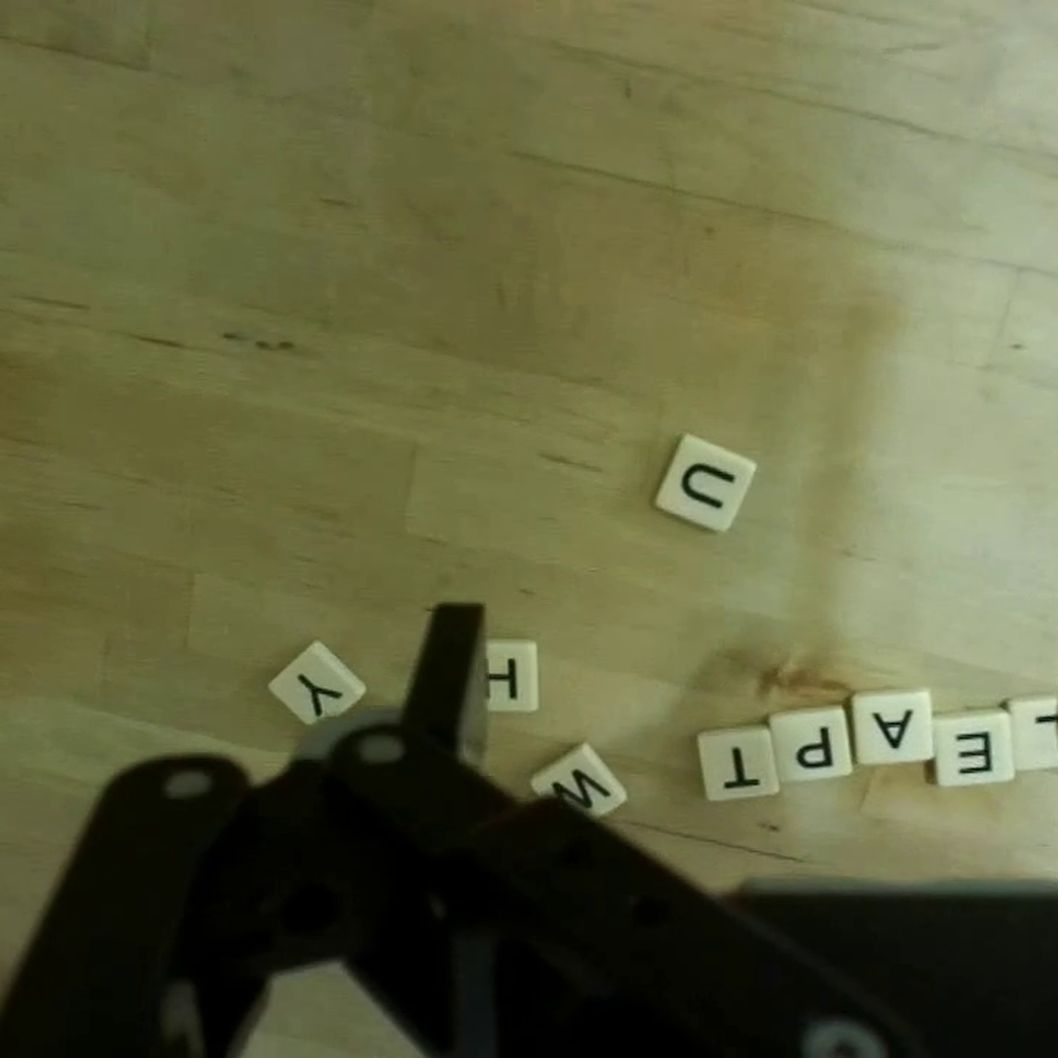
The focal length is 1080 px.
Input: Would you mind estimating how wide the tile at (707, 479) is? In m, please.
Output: 0.019 metres
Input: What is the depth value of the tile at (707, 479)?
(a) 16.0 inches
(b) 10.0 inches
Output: b
